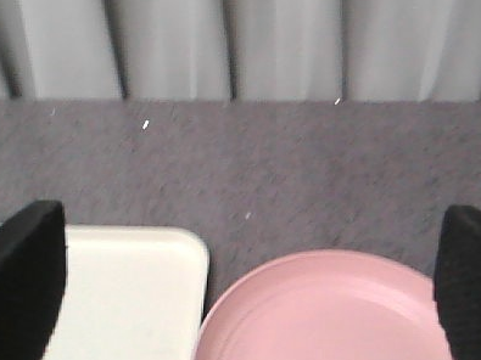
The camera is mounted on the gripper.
EE-frame delta to the pink plate = right: 4.7 cm, down: 23.8 cm and forward: 24.1 cm
